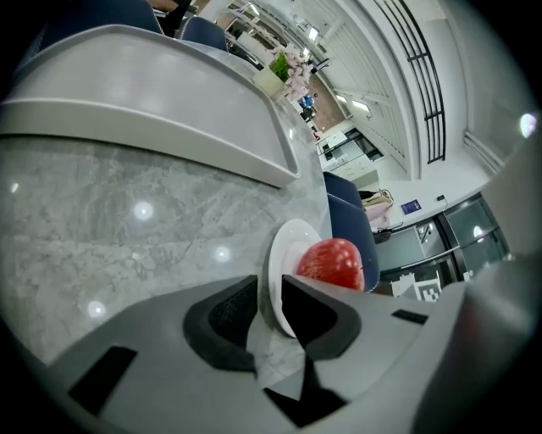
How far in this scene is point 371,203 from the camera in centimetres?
203.4

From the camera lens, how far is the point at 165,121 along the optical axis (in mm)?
61

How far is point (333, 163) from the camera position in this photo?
3105mm

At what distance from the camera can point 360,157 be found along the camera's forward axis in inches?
101.05
